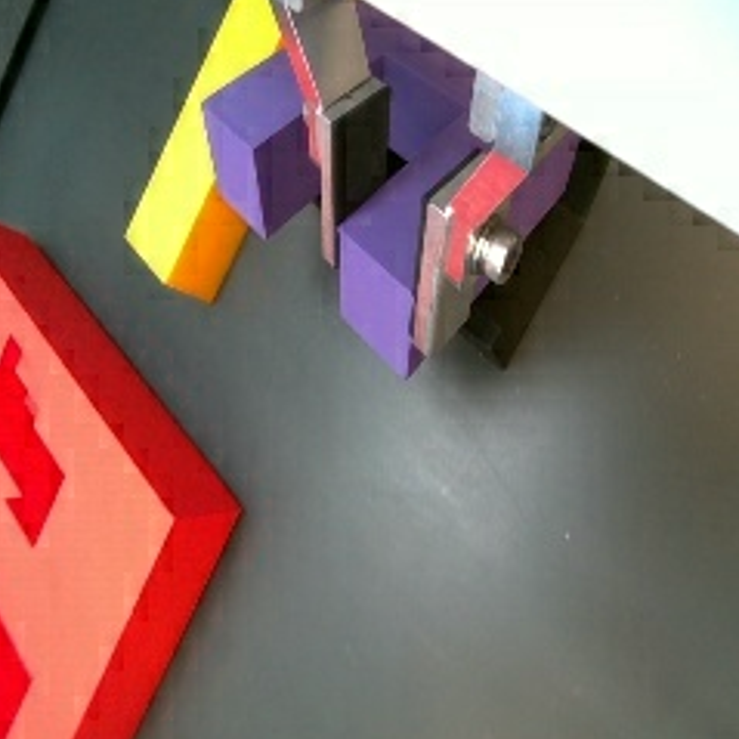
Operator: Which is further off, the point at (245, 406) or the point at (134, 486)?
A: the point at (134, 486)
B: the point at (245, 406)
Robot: B
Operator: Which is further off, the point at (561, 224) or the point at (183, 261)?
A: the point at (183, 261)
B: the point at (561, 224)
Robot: A
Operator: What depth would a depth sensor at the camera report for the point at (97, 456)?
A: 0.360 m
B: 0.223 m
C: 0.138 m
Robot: B
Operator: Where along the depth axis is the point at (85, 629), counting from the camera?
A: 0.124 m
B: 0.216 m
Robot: B
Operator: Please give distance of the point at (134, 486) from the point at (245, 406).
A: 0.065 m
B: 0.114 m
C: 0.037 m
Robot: A
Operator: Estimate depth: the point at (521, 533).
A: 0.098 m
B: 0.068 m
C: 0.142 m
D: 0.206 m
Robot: D
